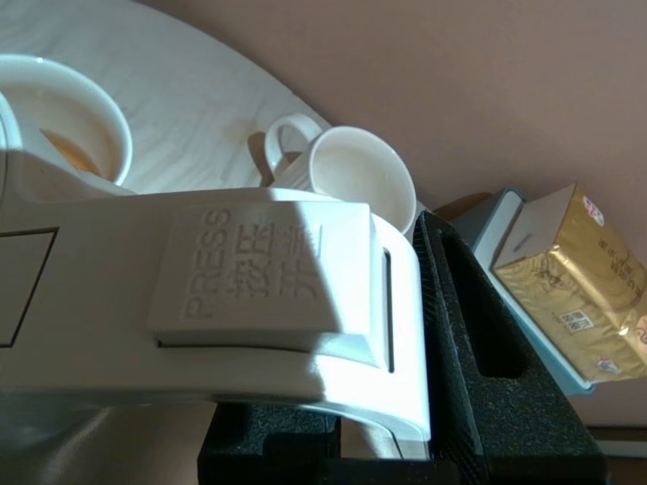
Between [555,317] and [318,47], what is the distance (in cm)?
30.2

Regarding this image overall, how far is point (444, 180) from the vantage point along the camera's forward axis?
48.3 cm

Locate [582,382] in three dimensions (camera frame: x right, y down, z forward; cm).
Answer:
(22.9, 12.3, 42.0)

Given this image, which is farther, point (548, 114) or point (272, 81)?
point (272, 81)

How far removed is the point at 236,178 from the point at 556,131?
26.6cm

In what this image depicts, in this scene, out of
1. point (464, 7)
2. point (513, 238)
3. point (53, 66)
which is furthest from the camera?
point (513, 238)

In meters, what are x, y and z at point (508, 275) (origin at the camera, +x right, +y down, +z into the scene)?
(0.150, 0.027, 0.390)

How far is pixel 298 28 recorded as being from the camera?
1.357 ft

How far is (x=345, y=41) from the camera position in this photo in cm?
40.6

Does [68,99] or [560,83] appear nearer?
[68,99]

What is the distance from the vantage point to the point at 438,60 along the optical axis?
38.5 centimetres

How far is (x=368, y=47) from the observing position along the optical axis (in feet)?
1.314

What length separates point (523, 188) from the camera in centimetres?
45.3

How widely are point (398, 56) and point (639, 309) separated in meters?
0.284

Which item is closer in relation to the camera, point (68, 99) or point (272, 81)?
point (68, 99)

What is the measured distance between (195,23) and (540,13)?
297 millimetres

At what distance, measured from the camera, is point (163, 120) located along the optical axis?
0.389 meters

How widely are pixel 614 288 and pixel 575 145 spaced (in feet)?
0.394

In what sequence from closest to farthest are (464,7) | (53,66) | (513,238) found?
(53,66) → (464,7) → (513,238)

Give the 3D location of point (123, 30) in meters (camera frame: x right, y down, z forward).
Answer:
(-0.161, -0.172, 0.396)

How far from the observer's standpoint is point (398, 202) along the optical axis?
14.60 inches

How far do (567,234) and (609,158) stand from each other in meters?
0.080

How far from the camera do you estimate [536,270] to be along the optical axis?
0.374 meters
